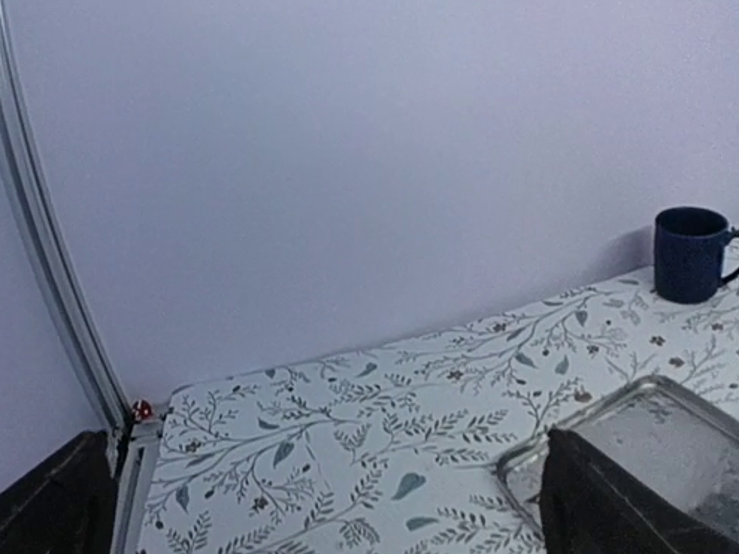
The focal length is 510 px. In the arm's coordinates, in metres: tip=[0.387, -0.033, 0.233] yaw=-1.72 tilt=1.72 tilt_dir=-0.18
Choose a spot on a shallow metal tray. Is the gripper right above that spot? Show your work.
Shallow metal tray: at (680, 444)
Where the gripper would land: below the picture
Error right in the picture ≈ 0.232 m
Error up in the picture ≈ 0.160 m
Picture right, in the arm's axes = (cos(yaw), sin(yaw)) = (cos(-1.72), sin(-1.72)) = (-0.149, -0.989)
Picture up, in the arm's axes = (-sin(yaw), cos(yaw)) = (0.989, -0.149)
Move = error right * picture right + error up * picture up = 0.232 * (-0.149, -0.989) + 0.160 * (0.989, -0.149) = (0.124, -0.253) m
Target = tip + move = (0.387, -0.033) + (0.124, -0.253) = (0.511, -0.286) m
Distance to move = sqrt(0.124^2 + (-0.253)^2) = 0.282 m
Lined up (within 0.02 m)? 0.282 >= 0.02, so no
